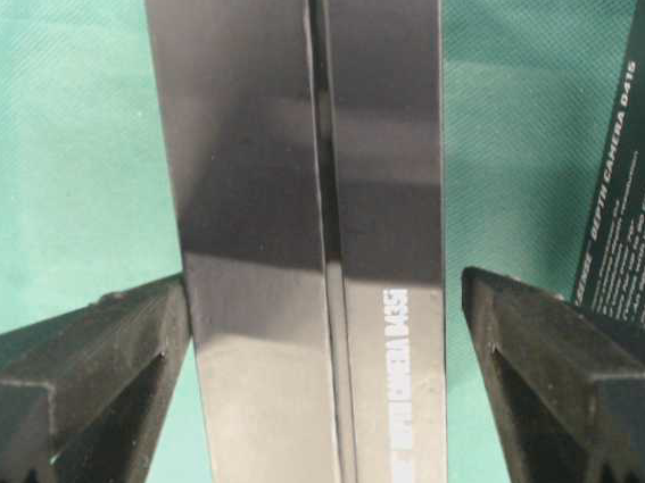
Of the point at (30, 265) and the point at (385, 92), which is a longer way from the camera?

the point at (30, 265)

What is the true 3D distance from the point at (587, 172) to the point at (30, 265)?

18.9cm

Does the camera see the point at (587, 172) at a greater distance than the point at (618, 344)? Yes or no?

yes

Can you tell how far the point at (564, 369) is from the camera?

10.1cm

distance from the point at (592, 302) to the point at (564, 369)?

11.5cm

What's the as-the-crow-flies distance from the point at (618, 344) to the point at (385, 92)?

5.8cm

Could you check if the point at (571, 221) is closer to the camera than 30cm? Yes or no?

yes

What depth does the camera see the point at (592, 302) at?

20.8cm

